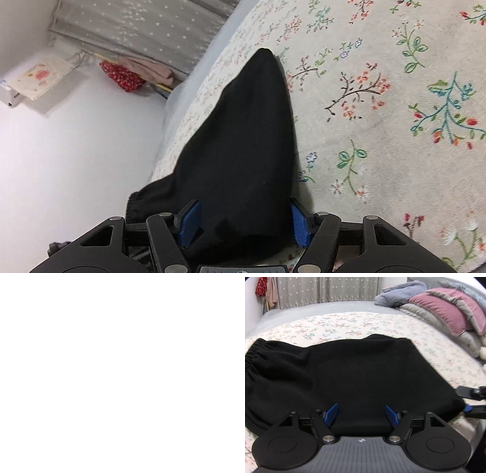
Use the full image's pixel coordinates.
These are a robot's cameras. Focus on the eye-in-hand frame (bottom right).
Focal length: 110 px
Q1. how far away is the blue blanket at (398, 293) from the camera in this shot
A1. About 767 millimeters from the camera.

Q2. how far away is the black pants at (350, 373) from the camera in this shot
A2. About 165 millimeters from the camera.

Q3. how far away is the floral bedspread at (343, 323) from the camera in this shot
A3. About 404 millimeters from the camera.

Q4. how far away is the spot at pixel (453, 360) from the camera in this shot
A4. About 271 millimeters from the camera.

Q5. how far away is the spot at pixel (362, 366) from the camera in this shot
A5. About 175 millimeters from the camera.

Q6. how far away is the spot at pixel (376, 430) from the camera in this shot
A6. About 117 millimeters from the camera.

